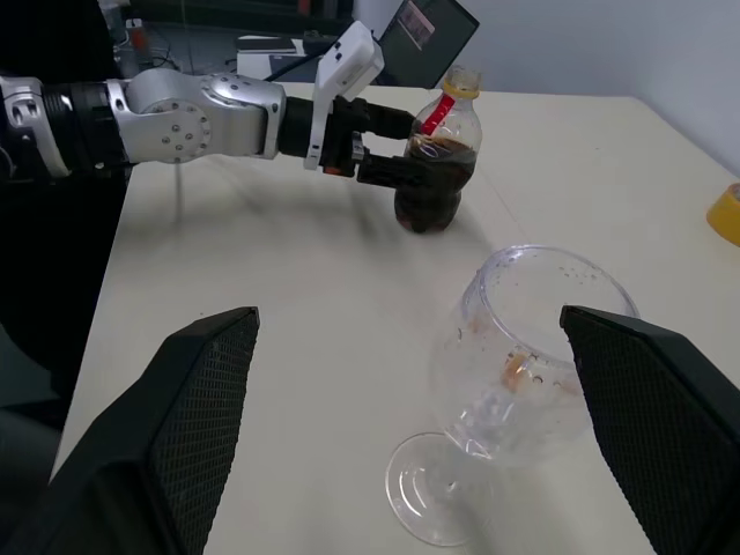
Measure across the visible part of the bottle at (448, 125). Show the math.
Actual size ≈ 14.6 cm
Endpoints: (419, 232), (465, 68)
Apparent size = √((465 - 419)² + (232 - 68)²) = 170 px
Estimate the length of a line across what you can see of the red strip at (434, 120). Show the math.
Actual size ≈ 3.3 cm
Endpoints: (425, 133), (450, 97)
Apparent size = √((450 - 425)² + (133 - 97)²) = 44 px
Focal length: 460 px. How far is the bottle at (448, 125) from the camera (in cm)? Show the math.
Depth = focal length × actual size / apparent size = 460 × 14.6 / 170 = 39.5 cm
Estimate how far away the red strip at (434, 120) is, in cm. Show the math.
Depth = focal length × actual size / apparent size = 460 × 3.3 / 44 = 34.5 cm
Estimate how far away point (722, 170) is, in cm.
62.4
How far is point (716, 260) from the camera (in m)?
0.48
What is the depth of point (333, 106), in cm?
34.9
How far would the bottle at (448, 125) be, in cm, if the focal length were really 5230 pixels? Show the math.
Depth = focal length × actual size / apparent size = 5230 × 14.6 / 170 = 449.2 cm
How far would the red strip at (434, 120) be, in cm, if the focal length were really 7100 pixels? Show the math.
Depth = focal length × actual size / apparent size = 7100 × 3.3 / 44 = 532.5 cm
